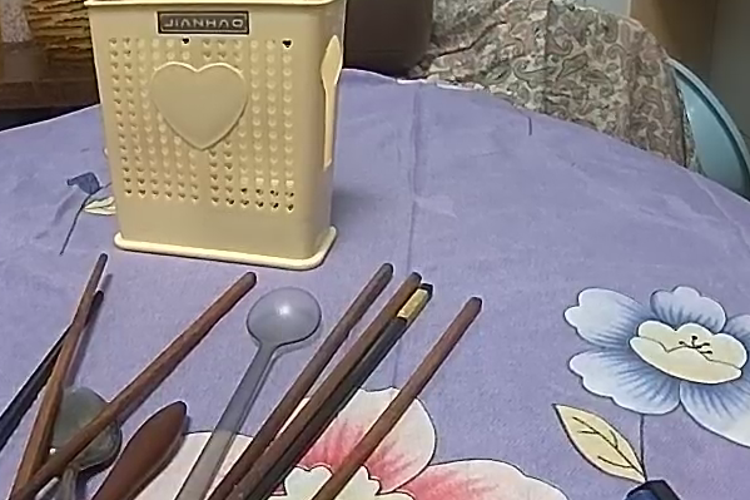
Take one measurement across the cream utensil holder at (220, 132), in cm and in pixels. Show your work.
Actual size ≈ 13.6 cm
Edge pixels: (103, 121), (334, 129)
Apparent size = √((334 - 103)² + (129 - 121)²) = 231 px
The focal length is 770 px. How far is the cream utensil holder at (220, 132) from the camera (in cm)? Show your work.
Distance from the camera = focal length × actual size / apparent size = 770 × 13.6 / 231 = 45.3 cm
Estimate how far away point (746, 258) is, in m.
0.456
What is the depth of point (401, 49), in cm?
97.0
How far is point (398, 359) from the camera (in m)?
0.363
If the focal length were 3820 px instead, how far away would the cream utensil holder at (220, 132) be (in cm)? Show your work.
Distance from the camera = focal length × actual size / apparent size = 3820 × 13.6 / 231 = 224.9 cm
